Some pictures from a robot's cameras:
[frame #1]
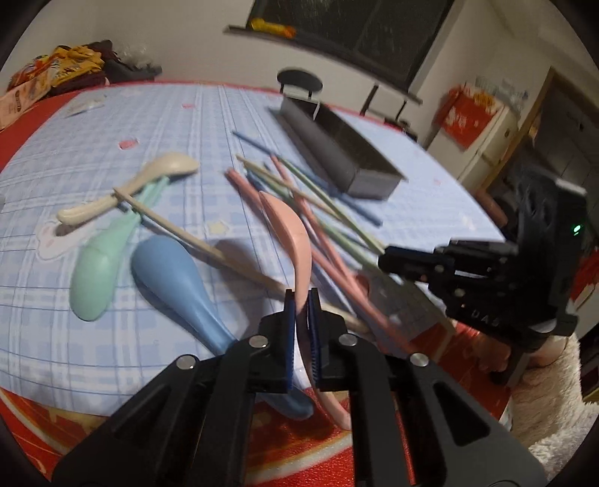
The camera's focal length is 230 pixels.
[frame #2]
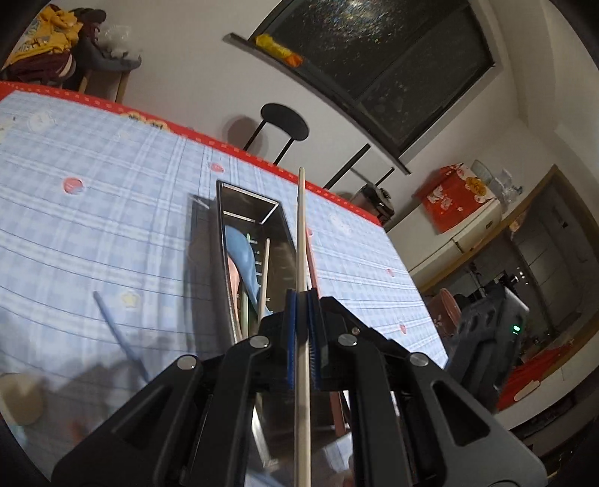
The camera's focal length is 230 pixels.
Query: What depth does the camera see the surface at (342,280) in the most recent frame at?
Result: 14.6in
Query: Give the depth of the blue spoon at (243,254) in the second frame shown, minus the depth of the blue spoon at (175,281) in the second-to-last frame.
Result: 4.5in
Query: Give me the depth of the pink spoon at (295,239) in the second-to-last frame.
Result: 4.6in
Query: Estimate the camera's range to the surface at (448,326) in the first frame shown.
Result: 6.6in
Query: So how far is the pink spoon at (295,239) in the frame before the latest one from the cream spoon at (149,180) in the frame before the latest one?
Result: 5.6in
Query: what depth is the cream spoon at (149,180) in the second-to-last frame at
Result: 6.4in
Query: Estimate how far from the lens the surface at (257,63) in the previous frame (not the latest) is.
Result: 38.6in
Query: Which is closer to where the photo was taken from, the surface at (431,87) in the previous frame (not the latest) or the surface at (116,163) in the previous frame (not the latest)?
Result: the surface at (116,163) in the previous frame (not the latest)
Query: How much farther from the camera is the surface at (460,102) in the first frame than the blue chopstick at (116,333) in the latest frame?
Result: 48.1in
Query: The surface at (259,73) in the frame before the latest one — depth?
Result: 40.8in
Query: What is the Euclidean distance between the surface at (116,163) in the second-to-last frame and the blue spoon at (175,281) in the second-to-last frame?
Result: 6.6in
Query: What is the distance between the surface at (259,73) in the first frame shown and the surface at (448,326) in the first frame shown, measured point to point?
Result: 54.4in
